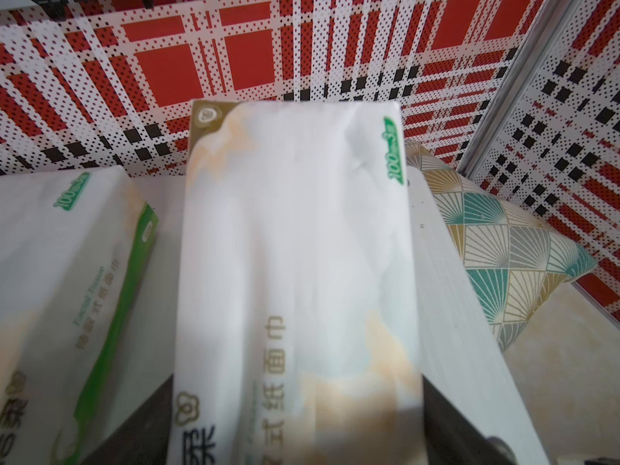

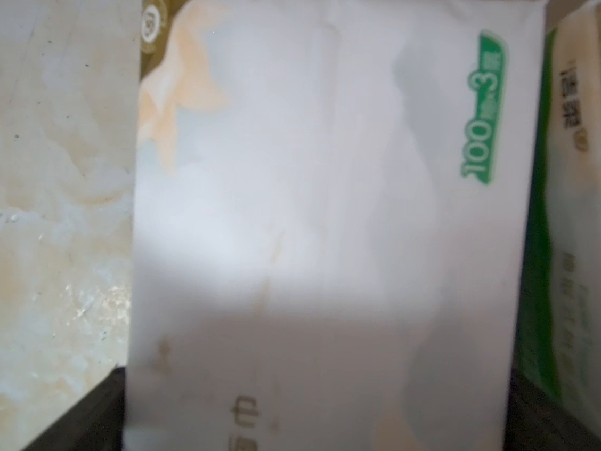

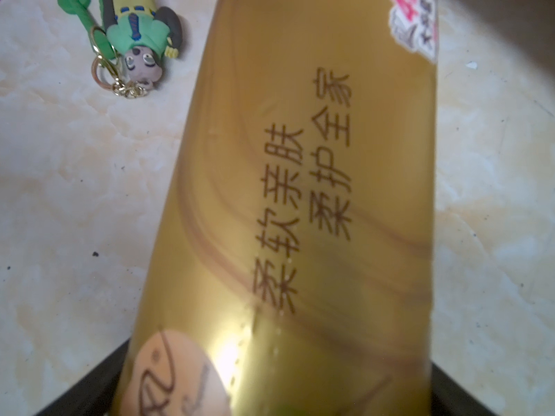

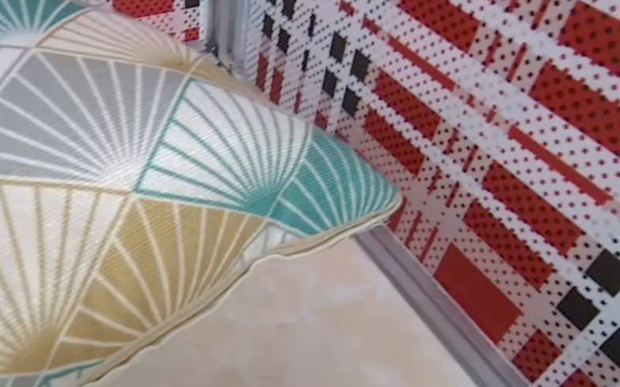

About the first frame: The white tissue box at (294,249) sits 78 mm from the camera.
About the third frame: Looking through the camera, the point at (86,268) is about 127 mm away.
